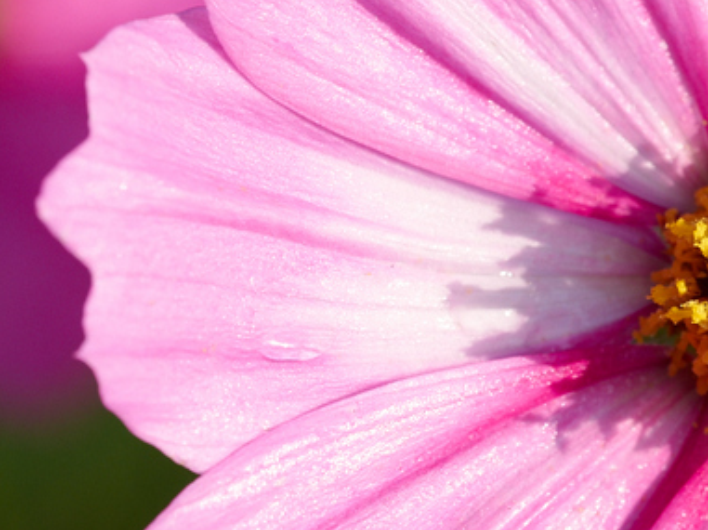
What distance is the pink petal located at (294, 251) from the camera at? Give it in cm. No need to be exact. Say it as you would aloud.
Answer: eight centimetres
